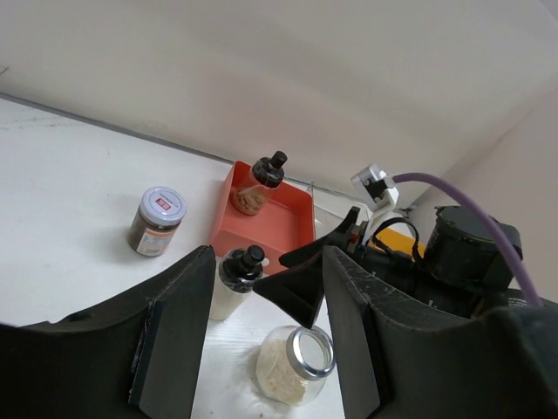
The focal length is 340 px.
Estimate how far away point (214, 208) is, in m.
0.644
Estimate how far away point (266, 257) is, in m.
0.575
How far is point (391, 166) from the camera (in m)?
0.912
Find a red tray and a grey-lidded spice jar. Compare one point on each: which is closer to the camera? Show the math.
Red tray: pixel (282, 227), depth ≈ 71.0 cm
Grey-lidded spice jar: pixel (161, 209), depth ≈ 45.7 cm
Comparison: 45.7 < 71.0
Answer: grey-lidded spice jar
